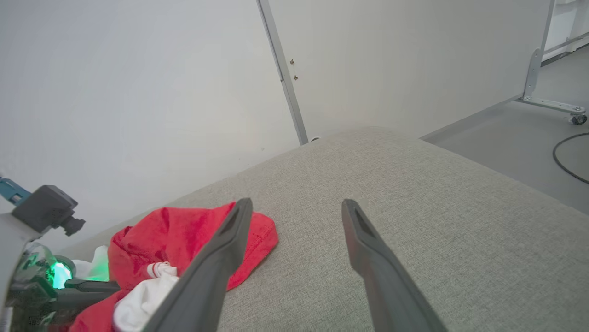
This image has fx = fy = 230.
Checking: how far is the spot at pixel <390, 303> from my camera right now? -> About 6.2 centimeters.
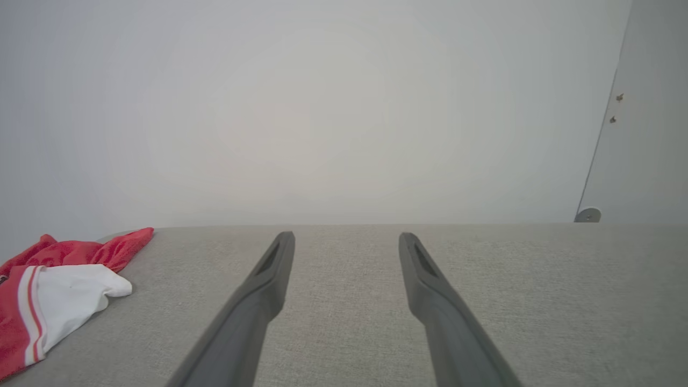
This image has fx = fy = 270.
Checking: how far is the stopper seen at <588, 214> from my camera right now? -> About 51.0 centimeters.
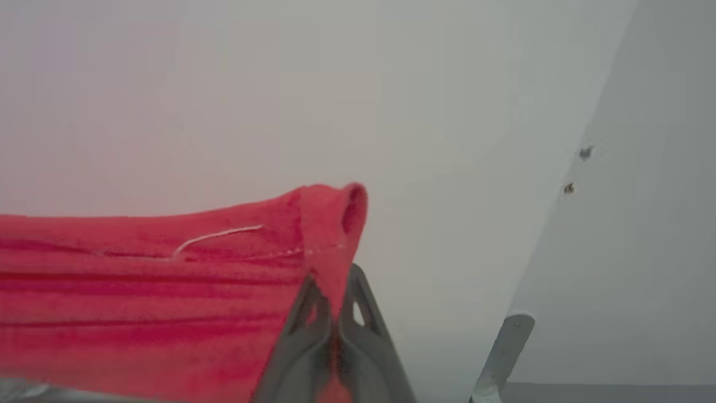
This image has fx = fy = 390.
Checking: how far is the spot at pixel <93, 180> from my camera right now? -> About 25.9 centimeters.
